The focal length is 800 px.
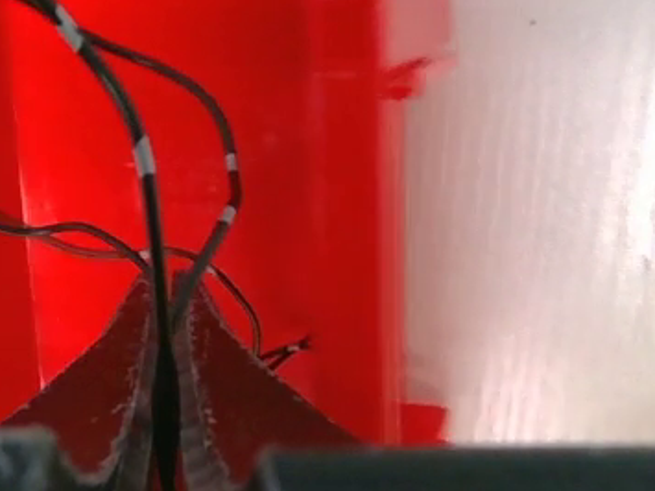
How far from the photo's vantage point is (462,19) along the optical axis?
16.2cm

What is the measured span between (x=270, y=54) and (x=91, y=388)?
10.2 centimetres

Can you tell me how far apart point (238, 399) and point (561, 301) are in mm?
104

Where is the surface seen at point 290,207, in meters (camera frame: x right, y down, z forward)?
(-0.009, -0.009, 0.178)

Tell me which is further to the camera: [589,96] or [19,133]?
[19,133]

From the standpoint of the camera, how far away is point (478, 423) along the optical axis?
0.185 metres

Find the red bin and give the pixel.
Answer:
(342, 19)

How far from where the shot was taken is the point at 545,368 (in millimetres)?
179

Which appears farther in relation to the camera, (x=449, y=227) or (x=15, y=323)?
(x=15, y=323)

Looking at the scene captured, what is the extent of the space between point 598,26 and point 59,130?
0.120 m

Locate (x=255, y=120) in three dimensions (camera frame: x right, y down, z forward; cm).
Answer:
(-1.7, -2.8, 17.5)

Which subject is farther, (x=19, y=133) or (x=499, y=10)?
(x=19, y=133)

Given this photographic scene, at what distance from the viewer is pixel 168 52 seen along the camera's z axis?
175mm

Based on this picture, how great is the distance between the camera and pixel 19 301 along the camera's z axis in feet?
0.651

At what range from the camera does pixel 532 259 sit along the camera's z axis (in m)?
0.173

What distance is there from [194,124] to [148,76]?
0.016 meters

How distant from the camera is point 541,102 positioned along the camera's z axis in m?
0.164

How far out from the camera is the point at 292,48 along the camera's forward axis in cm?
16.9
